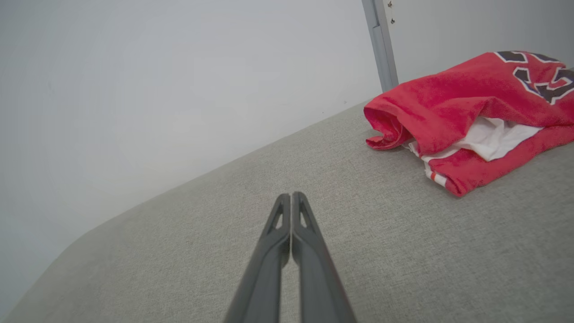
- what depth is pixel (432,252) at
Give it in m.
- 0.166 meters
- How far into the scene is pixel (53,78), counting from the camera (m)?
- 0.513 meters
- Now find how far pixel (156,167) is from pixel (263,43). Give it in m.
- 0.471 meters
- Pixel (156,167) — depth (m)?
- 0.660 meters
